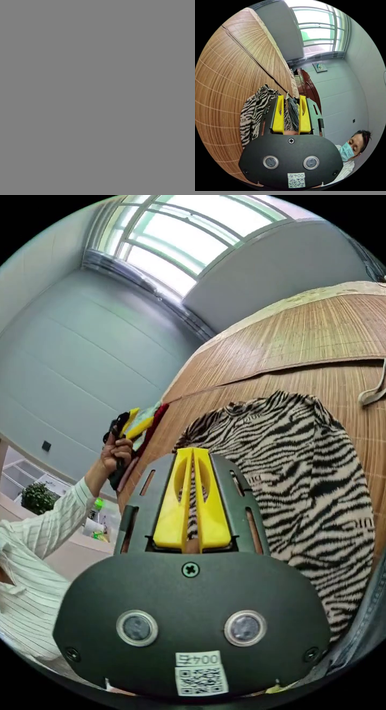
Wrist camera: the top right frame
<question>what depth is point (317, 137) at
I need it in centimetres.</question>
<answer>4.7 centimetres, roughly.</answer>
